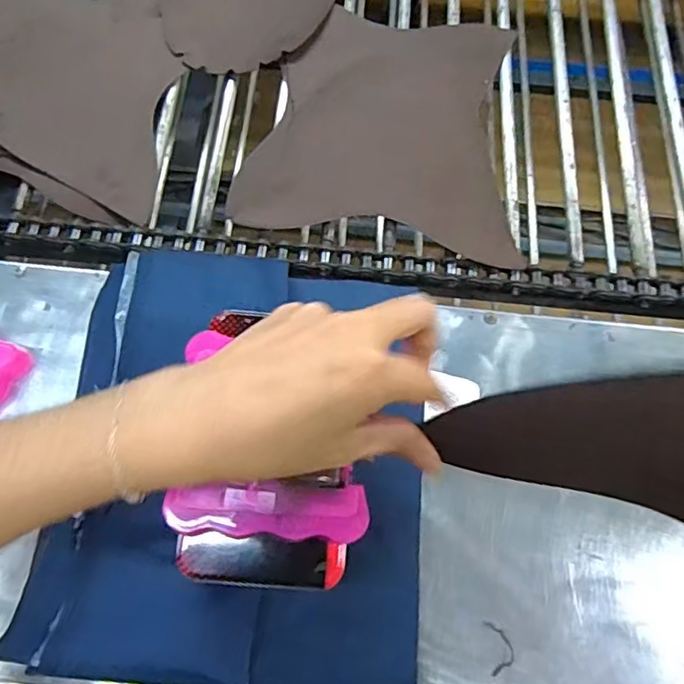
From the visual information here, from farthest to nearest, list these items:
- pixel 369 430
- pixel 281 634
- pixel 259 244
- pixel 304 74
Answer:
pixel 304 74
pixel 259 244
pixel 281 634
pixel 369 430

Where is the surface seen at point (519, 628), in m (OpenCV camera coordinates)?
(0.121, 0.195, 0.433)

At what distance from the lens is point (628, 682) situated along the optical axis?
427mm

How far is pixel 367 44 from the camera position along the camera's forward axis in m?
0.59

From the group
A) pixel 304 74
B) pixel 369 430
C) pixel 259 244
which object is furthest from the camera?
pixel 304 74

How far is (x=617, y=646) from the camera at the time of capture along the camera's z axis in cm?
43.3

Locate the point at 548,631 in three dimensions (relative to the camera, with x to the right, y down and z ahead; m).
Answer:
(0.141, 0.196, 0.435)

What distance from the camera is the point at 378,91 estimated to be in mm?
587

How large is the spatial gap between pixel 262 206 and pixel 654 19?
0.49 metres

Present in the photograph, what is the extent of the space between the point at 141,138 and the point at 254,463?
42.5 centimetres

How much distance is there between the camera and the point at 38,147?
20.78 inches

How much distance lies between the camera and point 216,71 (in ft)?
1.86

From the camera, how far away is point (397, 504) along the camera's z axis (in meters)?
0.45

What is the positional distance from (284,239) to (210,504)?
0.28 metres

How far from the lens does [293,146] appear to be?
0.56 m

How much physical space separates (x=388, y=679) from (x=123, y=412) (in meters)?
0.27

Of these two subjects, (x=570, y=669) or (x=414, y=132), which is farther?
(x=414, y=132)

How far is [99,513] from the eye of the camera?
16.42 inches

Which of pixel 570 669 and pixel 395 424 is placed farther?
pixel 570 669

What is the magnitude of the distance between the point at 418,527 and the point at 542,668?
11.7 cm

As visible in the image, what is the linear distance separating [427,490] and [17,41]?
595 millimetres

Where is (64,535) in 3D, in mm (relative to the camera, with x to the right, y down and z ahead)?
(-194, 133, 412)
